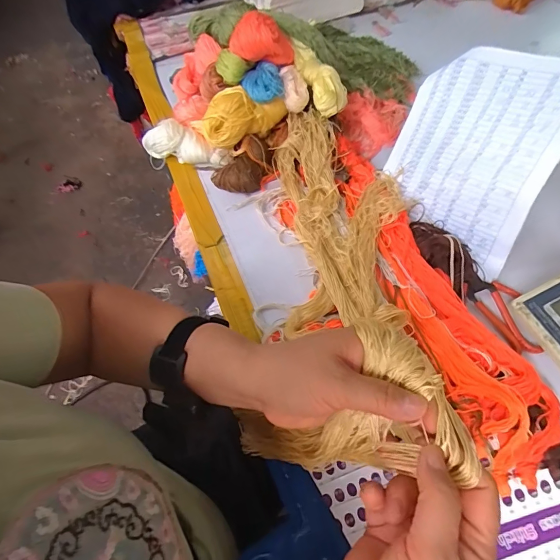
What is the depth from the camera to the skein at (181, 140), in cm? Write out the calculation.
Edge pixels: (149, 129), (221, 167)
Actual size parallel to the image plane ≈ 13.3 cm
Size in pixels = √((221 - 149)² + (167 - 129)²) = 81 px
Focal length ≈ 380 px
Distance from the camera = focal length · actual size / size in pixels = 380 · 13.3 / 81 = 62.4 cm
